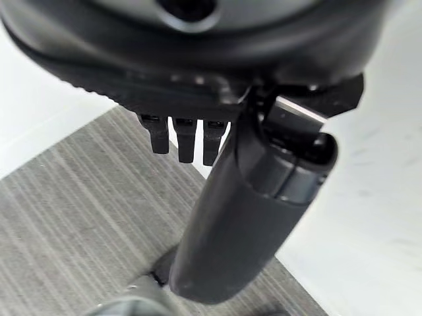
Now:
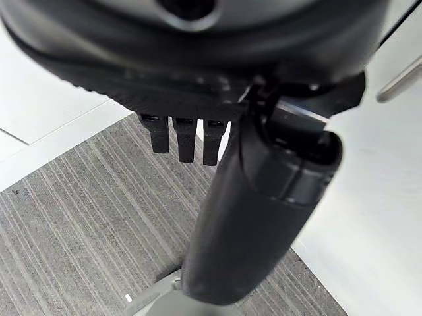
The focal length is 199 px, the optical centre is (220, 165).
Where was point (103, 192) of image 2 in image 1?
[69, 201]
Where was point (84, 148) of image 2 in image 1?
[46, 156]
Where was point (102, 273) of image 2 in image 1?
[71, 285]
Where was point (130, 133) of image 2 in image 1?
[96, 139]
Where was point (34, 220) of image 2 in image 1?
out of view
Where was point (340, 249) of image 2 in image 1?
[299, 244]
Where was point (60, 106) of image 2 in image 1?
[14, 114]
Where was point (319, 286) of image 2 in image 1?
[290, 279]
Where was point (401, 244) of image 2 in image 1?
[341, 240]
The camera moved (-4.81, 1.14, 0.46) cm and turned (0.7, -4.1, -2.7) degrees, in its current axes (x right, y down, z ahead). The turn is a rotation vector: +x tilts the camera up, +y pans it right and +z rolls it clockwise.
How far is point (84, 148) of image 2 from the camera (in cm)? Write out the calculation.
Same point in image 1: (46, 156)
Lens distortion: small
Without the rotation = (46, 156) rotated by (-0.7, 4.1, 2.7) degrees = (70, 151)
Parallax in x = 70 - 84 = -14 px
Pixels from centre = 70 - 220 = -150 px
Depth = (focal length × move right - pixels from centre × move ahead) / parallax = (199 × (-4.81) - (-150) × 0.46) / (-14) = (-957.19 - (-69)) / (-14) = -888.19 / (-14) = 63.4 cm
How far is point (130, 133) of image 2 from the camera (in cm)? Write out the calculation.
Same point in image 1: (96, 139)
Lens distortion: small
Without the rotation = (96, 139) rotated by (-0.7, 4.1, 2.7) degrees = (116, 137)
Parallax in x = 116 - 130 = -14 px
Pixels from centre = 116 - 220 = -104 px
Depth = (focal length × move right - pixels from centre × move ahead) / parallax = (199 × (-4.81) - (-104) × 0.46) / (-14) = (-957.19 - (-47.84)) / (-14) = -909.35 / (-14) = 65.0 cm
